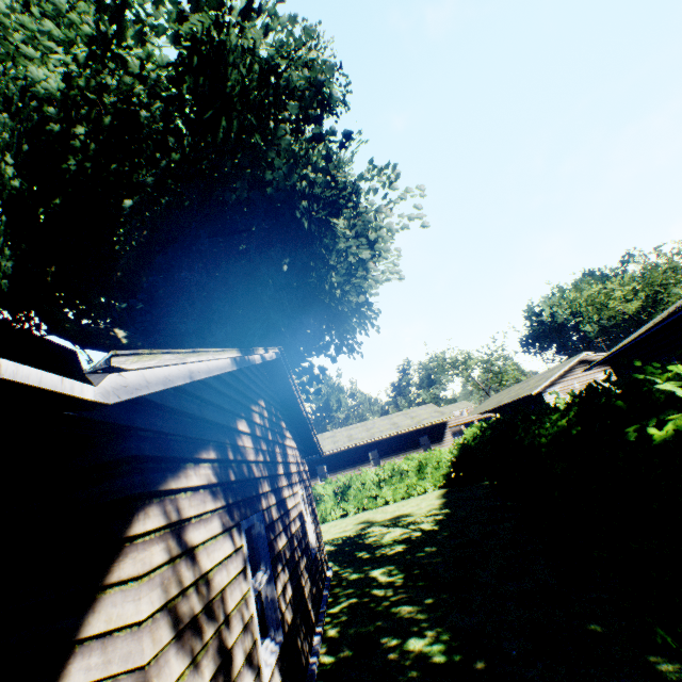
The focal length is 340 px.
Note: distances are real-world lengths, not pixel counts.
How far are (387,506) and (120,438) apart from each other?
20979 millimetres

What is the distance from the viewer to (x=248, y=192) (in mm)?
11078

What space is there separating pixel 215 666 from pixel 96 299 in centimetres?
1914

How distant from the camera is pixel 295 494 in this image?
8250 millimetres

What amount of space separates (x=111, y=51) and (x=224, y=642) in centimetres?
1198

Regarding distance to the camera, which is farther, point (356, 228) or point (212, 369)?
point (356, 228)

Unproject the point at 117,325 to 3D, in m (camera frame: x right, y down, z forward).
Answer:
(-11.45, -0.79, 17.48)

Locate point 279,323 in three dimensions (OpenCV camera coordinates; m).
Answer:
(-2.68, -0.77, 14.91)

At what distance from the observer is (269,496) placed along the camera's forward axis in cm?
575

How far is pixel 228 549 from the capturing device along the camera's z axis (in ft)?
11.7

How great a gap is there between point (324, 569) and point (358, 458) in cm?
2274

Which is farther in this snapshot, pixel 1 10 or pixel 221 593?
pixel 1 10

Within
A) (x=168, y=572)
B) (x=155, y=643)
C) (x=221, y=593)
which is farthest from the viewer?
(x=221, y=593)

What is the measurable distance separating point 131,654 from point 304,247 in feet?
36.7

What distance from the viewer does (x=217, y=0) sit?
649 cm

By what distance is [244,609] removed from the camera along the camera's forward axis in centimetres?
358

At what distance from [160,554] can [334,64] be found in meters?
12.4

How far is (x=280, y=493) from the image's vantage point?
6.67 metres

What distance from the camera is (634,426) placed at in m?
2.34

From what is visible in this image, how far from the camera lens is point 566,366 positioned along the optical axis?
31188 millimetres

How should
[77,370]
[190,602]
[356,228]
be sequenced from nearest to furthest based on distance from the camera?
[77,370] < [190,602] < [356,228]

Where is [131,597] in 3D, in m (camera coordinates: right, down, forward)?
(-1.29, 1.58, 2.11)

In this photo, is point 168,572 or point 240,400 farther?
point 240,400
